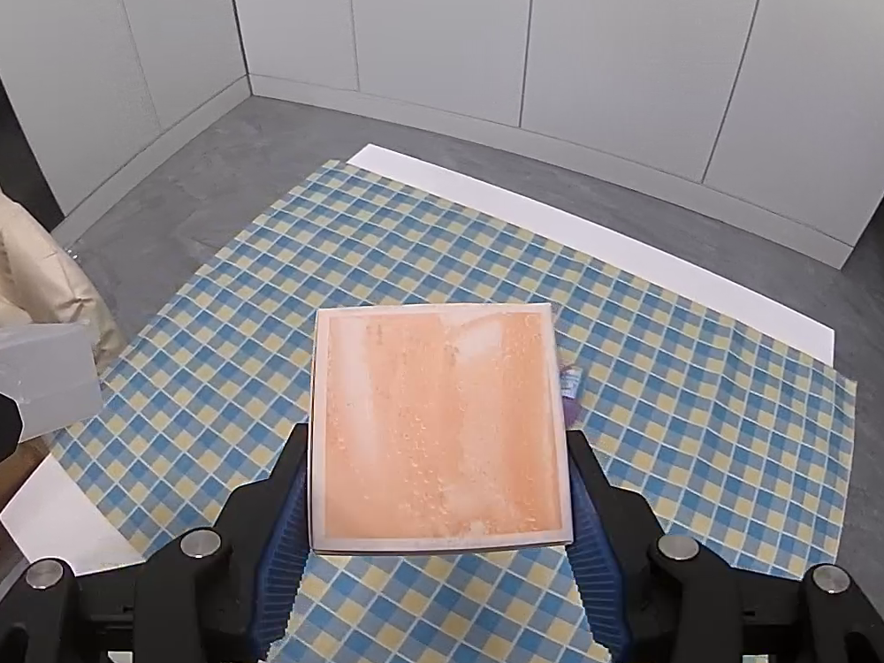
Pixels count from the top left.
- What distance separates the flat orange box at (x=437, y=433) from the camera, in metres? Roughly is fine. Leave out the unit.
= 0.10
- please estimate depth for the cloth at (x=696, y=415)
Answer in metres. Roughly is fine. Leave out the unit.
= 0.38
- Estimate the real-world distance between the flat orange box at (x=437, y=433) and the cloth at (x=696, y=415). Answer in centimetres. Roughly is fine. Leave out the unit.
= 35
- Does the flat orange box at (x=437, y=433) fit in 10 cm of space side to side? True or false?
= True.
